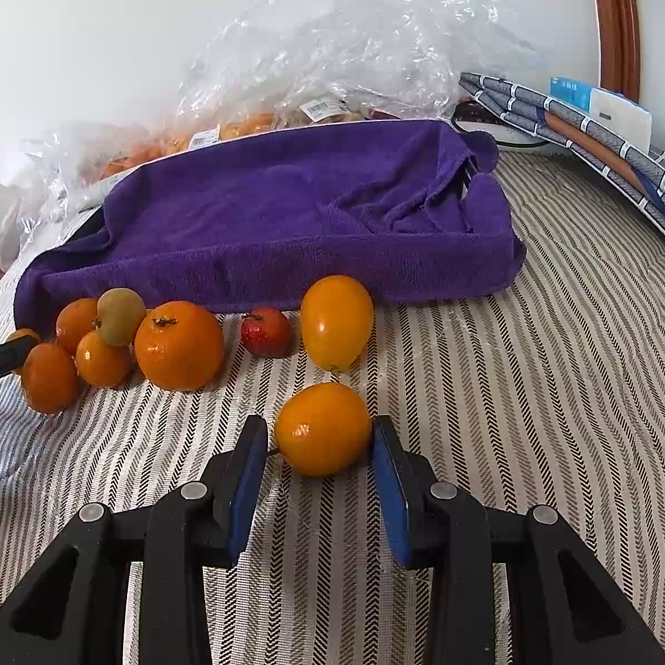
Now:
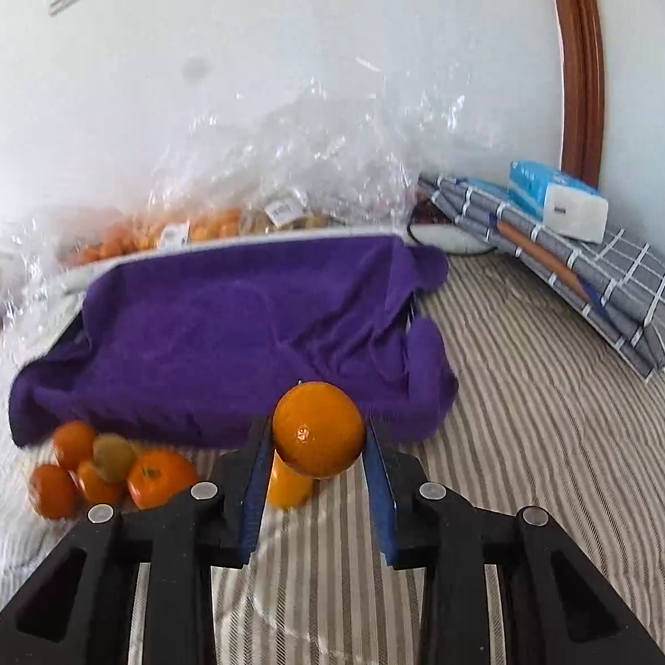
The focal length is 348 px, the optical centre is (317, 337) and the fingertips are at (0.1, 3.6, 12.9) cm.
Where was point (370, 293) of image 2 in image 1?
[418, 173]
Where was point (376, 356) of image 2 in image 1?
[432, 215]
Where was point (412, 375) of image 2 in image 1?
[477, 226]
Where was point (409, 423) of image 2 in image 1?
[480, 272]
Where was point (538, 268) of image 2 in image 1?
[590, 160]
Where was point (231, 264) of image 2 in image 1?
[267, 152]
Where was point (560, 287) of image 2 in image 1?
[614, 179]
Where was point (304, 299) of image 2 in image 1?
[348, 175]
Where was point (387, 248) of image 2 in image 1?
[434, 132]
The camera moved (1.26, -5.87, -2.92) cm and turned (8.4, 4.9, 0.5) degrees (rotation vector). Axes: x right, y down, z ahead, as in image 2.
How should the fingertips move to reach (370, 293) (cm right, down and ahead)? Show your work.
Same point in image 1: (418, 173)
Lens distortion: too large to triangulate
Estimated depth ≈ 29.5 cm
Right of the camera = (x - centre x) * depth / focal length = (370 - 317) * 29.5 / 348 = 4.5 cm
Down from the camera = (y - centre y) * depth / focal length = (293 - 337) * 29.5 / 348 = -3.7 cm
Offset = (right, down, depth) - fingertips = (4.5, -3.7, 29.5) - (0.1, 3.6, 12.9) = (4.4, -7.3, 16.6) cm
If I closed now, would that point be between the fingertips? no
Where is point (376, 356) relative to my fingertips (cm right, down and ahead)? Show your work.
Same point in image 1: (432, 215)
Lens distortion: too large to triangulate
Estimated depth ≈ 23.7 cm
Right of the camera = (x - centre x) * depth / focal length = (376 - 317) * 23.7 / 348 = 4.0 cm
Down from the camera = (y - centre y) * depth / focal length = (356 - 337) * 23.7 / 348 = 1.3 cm
Offset = (right, down, depth) - fingertips = (4.0, 1.3, 23.7) - (0.1, 3.6, 12.9) = (3.9, -2.3, 10.8) cm
If I closed now, would that point be between the fingertips? no
